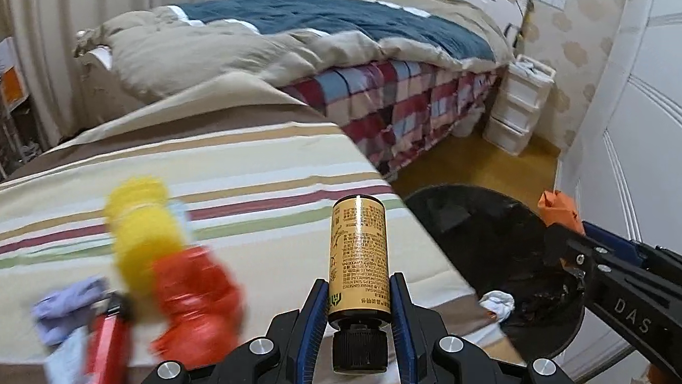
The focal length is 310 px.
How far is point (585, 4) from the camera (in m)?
1.19
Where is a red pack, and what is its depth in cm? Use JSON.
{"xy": [106, 351], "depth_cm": 11.3}
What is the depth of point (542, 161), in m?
1.75
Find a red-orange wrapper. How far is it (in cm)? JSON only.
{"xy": [197, 306], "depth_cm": 13.6}
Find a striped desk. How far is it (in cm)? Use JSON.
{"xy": [253, 184], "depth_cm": 25.5}
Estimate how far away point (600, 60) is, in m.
1.32
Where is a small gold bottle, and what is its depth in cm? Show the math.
Position in the image: (358, 258)
Edges: (328, 284), (389, 284)
Apparent size = 389 − 328 = 61 px
Real size ≈ 2.2 cm
Depth = focal length × real size / apparent size = 310 × 2.2 / 61 = 11.2 cm
